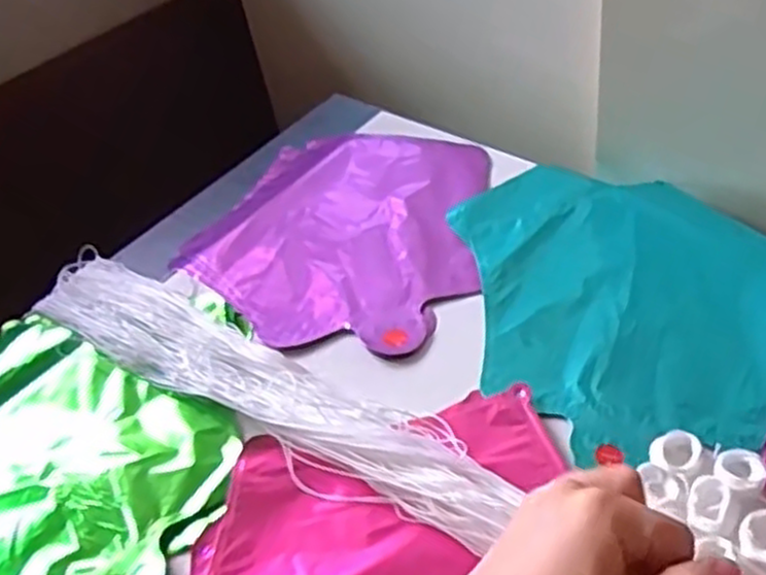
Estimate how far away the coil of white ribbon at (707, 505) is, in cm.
40.3
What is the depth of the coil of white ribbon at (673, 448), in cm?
42.7
